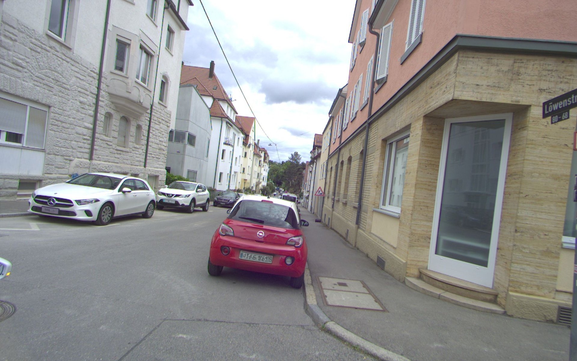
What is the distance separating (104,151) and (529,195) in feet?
51.0

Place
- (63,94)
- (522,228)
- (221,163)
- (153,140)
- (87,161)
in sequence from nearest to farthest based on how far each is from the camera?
1. (522,228)
2. (63,94)
3. (87,161)
4. (153,140)
5. (221,163)

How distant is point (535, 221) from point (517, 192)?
0.49 m

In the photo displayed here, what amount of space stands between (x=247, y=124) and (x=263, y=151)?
16.4 m

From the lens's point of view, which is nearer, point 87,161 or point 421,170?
point 421,170

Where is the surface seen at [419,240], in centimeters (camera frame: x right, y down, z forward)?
(254, 98, 579)

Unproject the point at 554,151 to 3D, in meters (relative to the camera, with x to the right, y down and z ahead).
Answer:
(3.99, -0.53, 4.47)

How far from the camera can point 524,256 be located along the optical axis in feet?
14.8

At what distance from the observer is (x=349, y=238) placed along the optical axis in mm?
11568

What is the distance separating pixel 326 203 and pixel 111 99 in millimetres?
14931

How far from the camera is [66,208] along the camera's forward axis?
7.44 metres

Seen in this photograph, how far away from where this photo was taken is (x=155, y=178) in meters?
19.4

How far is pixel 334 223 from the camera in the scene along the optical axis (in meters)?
16.4

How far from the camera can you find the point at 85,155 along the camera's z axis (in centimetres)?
1263

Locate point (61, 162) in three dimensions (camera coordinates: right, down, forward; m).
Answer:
(-8.81, -0.96, 11.45)

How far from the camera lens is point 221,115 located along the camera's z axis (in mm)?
40847

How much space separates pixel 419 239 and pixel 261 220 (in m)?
3.14

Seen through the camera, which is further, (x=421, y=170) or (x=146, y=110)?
(x=146, y=110)

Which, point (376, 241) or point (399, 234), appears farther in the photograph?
point (376, 241)

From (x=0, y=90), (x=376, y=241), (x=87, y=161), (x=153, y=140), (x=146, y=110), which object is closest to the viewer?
(x=376, y=241)

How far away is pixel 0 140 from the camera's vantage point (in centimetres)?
964

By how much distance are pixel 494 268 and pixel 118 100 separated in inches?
613

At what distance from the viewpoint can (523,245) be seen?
14.9 ft
